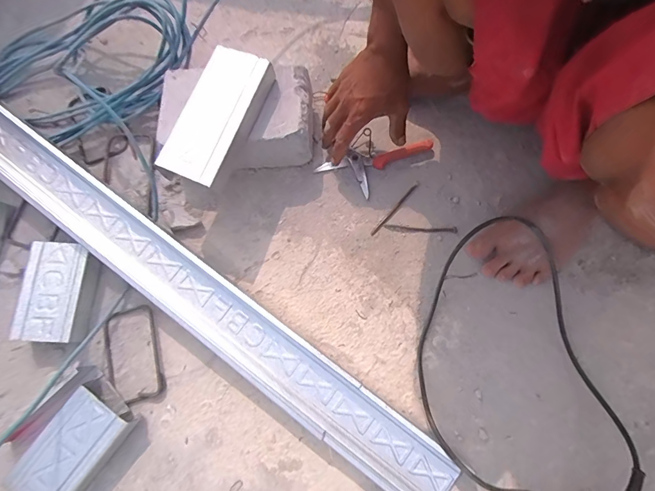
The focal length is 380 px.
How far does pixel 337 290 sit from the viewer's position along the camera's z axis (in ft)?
1.684

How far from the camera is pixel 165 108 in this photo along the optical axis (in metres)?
0.524

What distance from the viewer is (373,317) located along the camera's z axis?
0.501 metres

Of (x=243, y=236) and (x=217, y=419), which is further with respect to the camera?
(x=243, y=236)

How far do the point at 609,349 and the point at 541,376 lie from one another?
9.5 cm

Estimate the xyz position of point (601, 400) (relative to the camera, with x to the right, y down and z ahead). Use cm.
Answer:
(33.6, 19.0, 44.5)

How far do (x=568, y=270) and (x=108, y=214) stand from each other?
628 millimetres

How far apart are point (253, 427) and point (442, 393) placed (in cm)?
23.9

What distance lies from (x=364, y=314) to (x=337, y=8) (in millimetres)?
505

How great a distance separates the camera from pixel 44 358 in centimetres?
52.5

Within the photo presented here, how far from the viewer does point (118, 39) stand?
2.127 ft

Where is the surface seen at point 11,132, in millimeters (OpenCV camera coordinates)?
(-452, -163, 574)

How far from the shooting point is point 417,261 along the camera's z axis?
1.689 ft

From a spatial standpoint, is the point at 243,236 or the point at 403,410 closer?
the point at 403,410

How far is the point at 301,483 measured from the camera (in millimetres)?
456

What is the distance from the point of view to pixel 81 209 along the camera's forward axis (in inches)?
21.44

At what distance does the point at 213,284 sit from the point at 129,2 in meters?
0.422

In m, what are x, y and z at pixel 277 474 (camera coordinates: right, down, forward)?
(-0.059, 0.276, 0.461)

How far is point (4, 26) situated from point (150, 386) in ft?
2.122

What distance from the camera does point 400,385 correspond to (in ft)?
1.564

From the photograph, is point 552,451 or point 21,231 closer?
point 552,451
